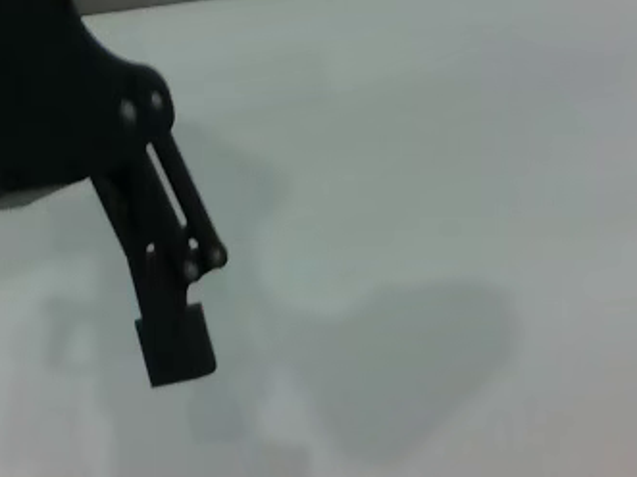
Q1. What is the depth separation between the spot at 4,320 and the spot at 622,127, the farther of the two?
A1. 0.129 meters

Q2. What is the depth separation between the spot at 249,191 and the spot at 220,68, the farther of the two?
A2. 0.090 meters

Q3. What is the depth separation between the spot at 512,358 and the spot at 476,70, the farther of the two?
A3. 0.177 meters

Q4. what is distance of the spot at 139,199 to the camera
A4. 0.273 meters

